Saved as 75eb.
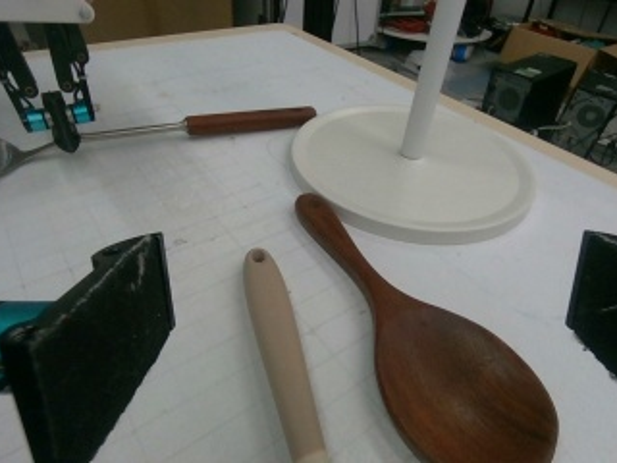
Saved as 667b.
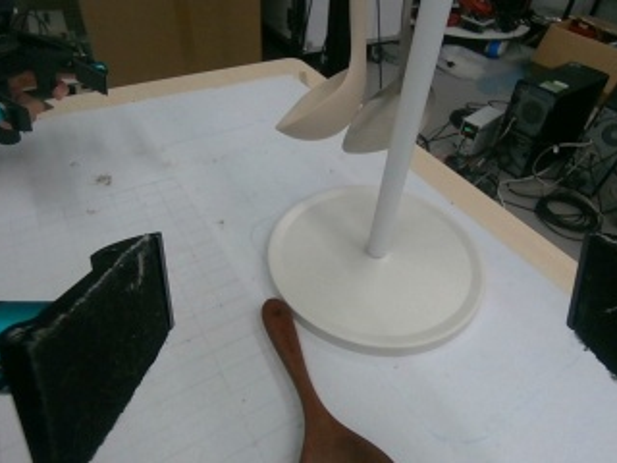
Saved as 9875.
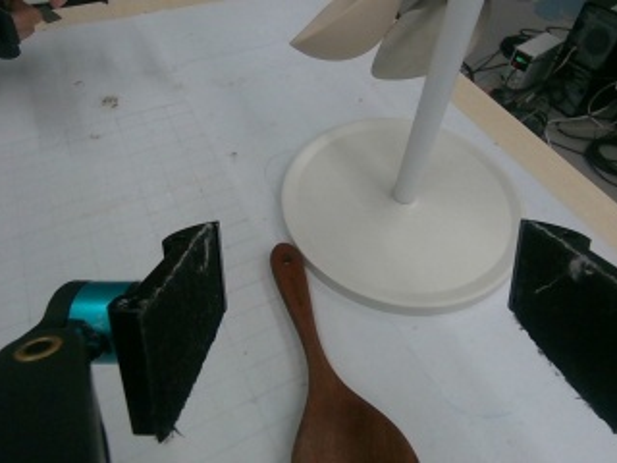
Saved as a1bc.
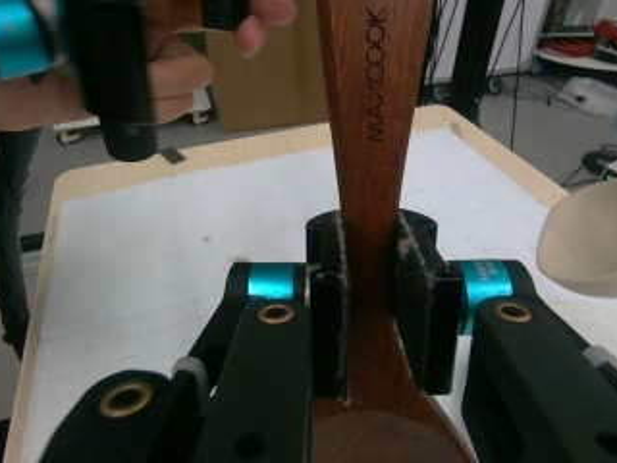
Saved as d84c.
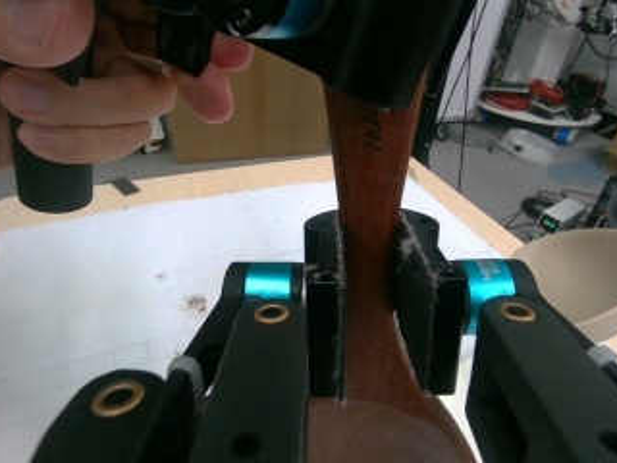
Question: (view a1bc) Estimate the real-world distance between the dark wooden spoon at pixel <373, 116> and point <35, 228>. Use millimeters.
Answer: 1675

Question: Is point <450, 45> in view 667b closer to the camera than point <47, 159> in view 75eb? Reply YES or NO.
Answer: NO.

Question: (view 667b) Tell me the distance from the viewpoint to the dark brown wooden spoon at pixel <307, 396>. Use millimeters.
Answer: 295

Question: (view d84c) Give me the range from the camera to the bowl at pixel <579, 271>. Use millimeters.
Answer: 222

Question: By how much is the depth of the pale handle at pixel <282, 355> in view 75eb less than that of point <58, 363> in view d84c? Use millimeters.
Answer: 126

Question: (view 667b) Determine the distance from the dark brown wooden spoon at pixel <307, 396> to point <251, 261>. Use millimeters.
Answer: 149

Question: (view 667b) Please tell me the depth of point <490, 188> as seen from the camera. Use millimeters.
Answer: 1553

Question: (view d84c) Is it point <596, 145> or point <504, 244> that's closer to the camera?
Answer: point <504, 244>

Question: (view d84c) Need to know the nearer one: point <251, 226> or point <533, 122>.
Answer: point <251, 226>

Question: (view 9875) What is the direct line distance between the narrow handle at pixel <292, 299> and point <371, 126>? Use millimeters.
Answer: 204

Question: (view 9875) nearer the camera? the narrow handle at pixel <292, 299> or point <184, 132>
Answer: narrow handle at pixel <292, 299>

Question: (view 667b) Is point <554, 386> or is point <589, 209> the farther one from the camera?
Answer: point <589, 209>

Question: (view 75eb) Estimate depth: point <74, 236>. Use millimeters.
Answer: 277

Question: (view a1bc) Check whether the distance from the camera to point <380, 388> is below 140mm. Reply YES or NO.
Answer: YES.

